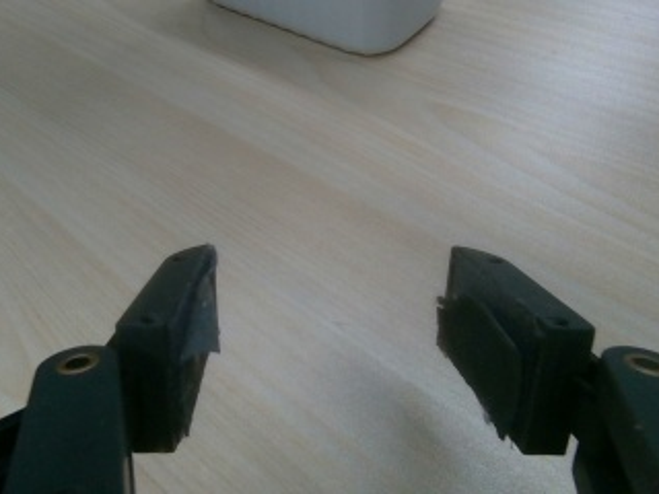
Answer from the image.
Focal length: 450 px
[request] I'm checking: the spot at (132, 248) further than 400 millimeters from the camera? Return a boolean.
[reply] False
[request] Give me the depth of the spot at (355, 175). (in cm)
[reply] 19 centimeters
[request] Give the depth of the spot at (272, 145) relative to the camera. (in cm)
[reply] 20 centimeters
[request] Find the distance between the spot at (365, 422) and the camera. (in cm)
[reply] 13 centimeters
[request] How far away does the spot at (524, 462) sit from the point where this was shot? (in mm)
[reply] 127 millimeters
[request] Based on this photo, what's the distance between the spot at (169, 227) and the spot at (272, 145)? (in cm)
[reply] 6 centimeters
